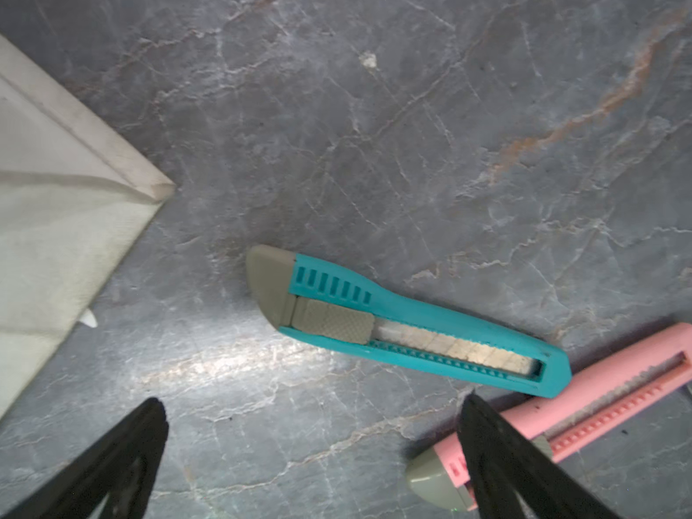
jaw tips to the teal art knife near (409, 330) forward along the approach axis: 0.047 meters
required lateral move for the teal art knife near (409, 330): right
